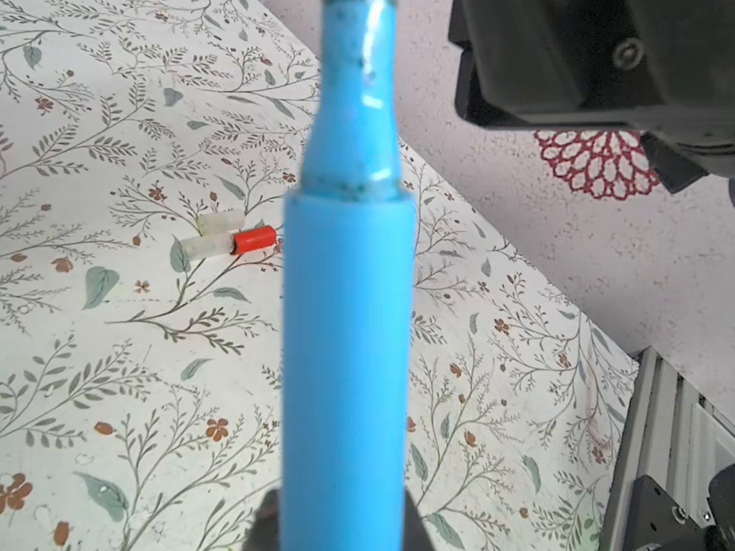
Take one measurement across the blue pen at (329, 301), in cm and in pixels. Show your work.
True size ~ 1.4 cm
Opposite edges: (283, 301), (410, 303)
Size in the image = sqrt((410 - 283)**2 + (303 - 301)**2) = 127 px
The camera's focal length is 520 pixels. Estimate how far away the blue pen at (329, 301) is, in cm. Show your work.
Distance = focal length * true size / size in the image = 520 * 1.4 / 127 = 5.7 cm
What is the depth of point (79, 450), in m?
0.269
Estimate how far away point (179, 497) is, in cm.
27.7
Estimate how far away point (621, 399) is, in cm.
53.5
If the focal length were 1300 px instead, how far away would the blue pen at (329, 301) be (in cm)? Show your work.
Distance = focal length * true size / size in the image = 1300 * 1.4 / 127 = 14.3 cm
